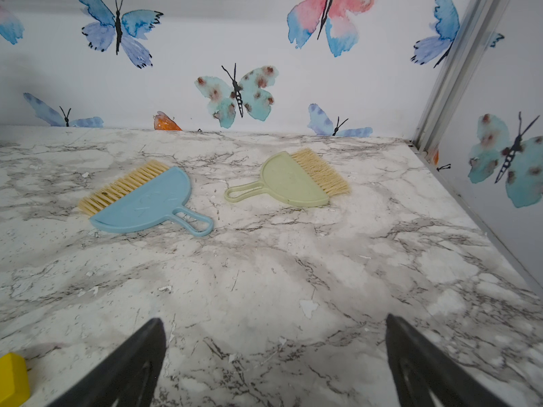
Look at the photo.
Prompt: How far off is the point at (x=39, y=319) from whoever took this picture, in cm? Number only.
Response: 18.1

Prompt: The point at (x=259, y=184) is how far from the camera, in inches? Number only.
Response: 12.4

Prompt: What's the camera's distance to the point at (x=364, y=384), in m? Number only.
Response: 0.159

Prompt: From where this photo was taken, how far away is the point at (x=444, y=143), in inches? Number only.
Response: 16.7

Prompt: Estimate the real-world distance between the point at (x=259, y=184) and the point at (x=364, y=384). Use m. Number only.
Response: 0.226

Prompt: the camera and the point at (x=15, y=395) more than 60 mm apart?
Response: Yes.

